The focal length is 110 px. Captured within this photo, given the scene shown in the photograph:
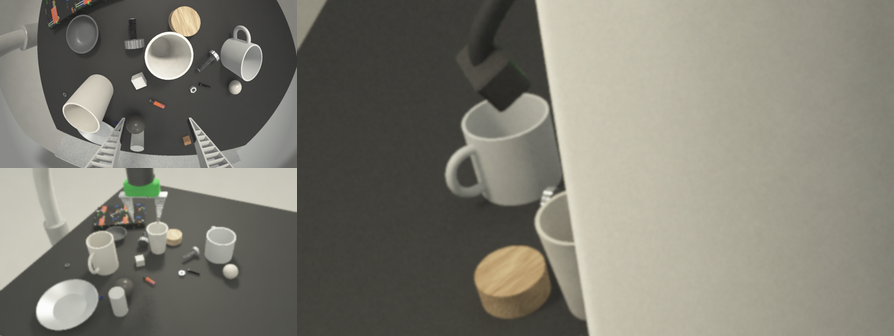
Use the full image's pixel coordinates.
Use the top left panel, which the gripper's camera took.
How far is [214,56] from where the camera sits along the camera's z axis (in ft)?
0.688

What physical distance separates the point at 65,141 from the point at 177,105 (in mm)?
644

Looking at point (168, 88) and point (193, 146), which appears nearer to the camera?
point (168, 88)

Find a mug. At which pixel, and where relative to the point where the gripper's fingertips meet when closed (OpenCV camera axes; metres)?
(91, 100), offset (-0.110, -0.010, 0.058)

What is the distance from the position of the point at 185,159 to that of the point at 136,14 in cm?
81.4

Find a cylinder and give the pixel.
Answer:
(184, 21)

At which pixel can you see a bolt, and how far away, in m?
(134,37), 0.186 m

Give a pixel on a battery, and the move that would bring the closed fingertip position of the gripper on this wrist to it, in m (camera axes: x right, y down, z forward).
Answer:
[157, 103], offset (0.013, 0.013, 0.170)

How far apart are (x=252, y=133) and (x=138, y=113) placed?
3.062 ft

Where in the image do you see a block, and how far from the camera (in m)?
(139, 80), 0.231 m

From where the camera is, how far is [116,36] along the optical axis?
8.15 inches

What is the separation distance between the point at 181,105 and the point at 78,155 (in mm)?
584

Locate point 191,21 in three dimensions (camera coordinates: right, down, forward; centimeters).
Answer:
(8.1, -11.9, 17.1)

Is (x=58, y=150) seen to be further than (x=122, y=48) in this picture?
Yes

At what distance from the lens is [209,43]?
0.216 meters

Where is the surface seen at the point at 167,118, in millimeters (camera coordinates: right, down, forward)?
(58, 110, 326)

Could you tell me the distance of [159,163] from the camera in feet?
1.733

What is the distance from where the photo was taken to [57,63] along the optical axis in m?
0.224

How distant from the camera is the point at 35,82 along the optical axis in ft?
3.396

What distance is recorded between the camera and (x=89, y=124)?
7.91 inches

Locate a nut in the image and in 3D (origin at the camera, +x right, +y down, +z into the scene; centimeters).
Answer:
[194, 90], at (12.2, 1.7, 27.3)

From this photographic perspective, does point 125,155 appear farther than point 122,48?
Yes

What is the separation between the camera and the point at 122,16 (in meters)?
0.187
